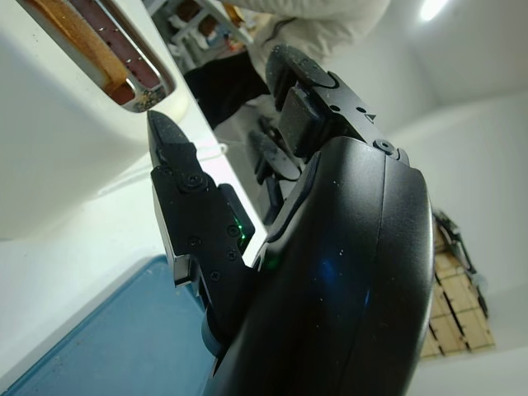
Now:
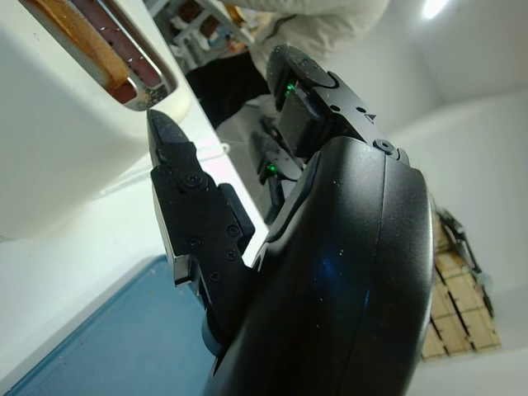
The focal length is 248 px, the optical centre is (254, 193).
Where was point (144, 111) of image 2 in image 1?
[144, 112]
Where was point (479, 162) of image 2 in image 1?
[475, 164]
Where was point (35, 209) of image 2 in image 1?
[31, 209]
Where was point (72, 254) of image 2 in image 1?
[68, 254]
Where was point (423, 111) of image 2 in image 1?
[420, 113]
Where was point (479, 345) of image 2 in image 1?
[474, 345]
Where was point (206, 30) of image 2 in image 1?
[205, 29]
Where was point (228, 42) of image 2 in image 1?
[226, 41]
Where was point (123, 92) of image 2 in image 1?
[121, 94]
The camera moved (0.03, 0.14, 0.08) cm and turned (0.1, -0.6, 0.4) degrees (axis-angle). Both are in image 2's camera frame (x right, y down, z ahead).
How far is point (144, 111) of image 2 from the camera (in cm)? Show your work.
In image 1: (144, 112)
Lens distortion: small
With the camera's turn undone = (144, 112) rotated by (-0.1, 0.6, -0.4) degrees = (147, 114)
Parallax in x = 147 - 144 = 3 px, too small to triangulate
Depth ~ 14.2 cm
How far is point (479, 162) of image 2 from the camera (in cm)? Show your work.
In image 1: (475, 164)
Lens distortion: small
With the camera's turn undone = (475, 164) rotated by (-0.1, 0.6, -0.4) degrees = (479, 163)
Parallax in y = 163 - 162 = 1 px, too small to triangulate
Depth ~ 231.9 cm
